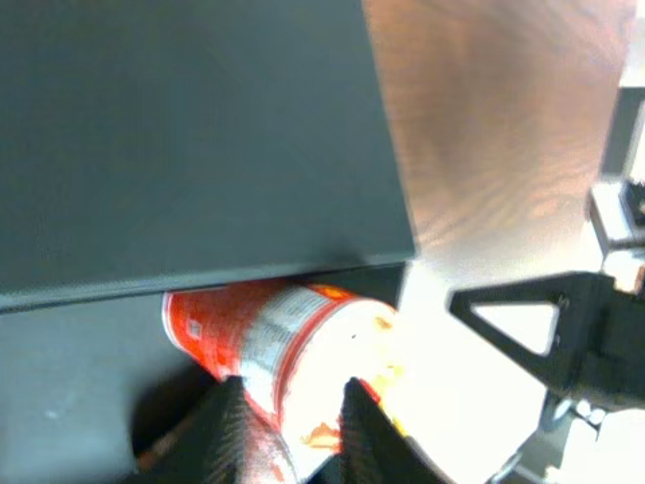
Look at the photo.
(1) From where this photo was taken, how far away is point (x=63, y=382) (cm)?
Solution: 19.6 centimetres.
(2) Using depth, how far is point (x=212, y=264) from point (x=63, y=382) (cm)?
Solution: 11.2 centimetres.
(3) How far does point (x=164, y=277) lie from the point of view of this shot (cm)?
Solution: 13.6 centimetres.
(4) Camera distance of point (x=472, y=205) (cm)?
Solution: 45.2 centimetres.
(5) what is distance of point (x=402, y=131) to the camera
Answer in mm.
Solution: 339 millimetres.
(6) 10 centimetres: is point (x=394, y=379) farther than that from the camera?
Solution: Yes.
